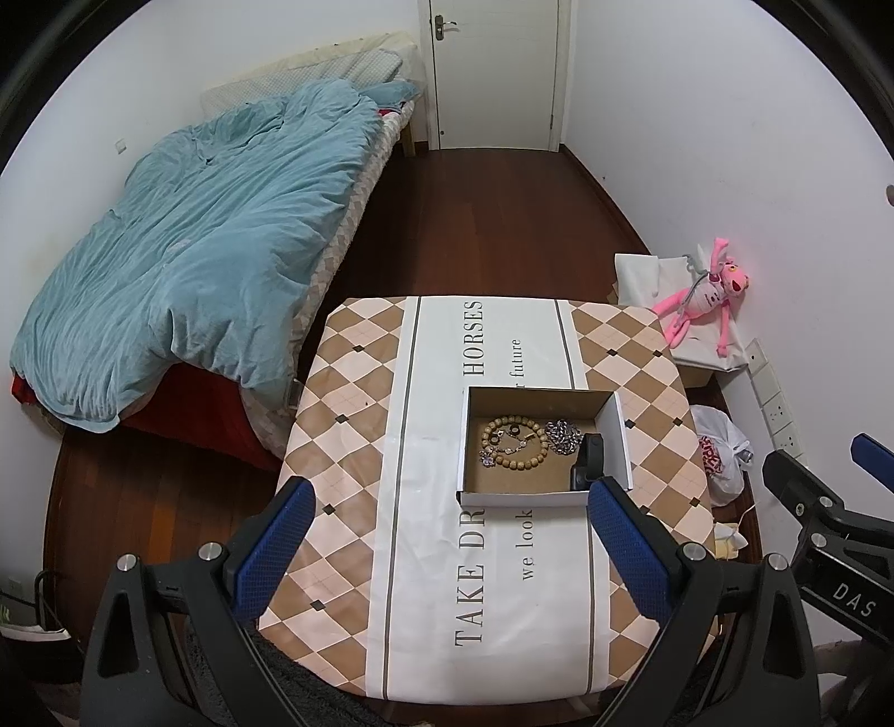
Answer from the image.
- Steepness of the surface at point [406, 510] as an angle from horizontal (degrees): 0 degrees
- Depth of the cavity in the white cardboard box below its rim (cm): 6.9 centimeters
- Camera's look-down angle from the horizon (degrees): 54 degrees
